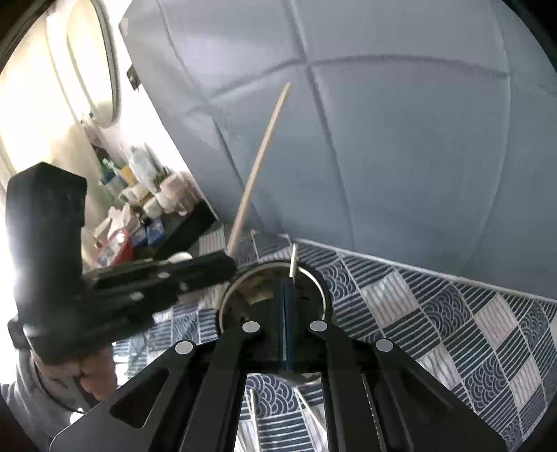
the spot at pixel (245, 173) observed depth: 37 centimetres
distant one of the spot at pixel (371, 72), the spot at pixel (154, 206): the spot at pixel (154, 206)
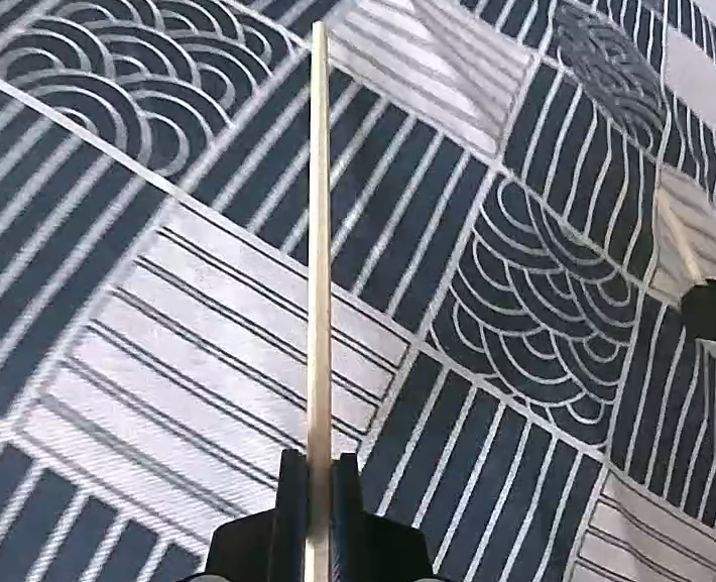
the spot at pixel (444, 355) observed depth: 17 centimetres
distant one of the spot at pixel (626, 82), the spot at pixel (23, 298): the spot at pixel (626, 82)
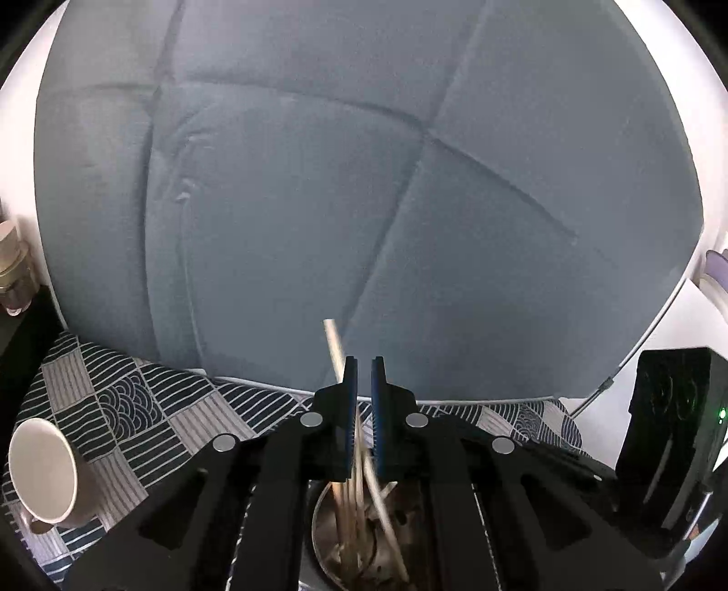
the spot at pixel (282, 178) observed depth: 18 centimetres
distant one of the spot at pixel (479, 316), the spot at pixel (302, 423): the spot at pixel (479, 316)
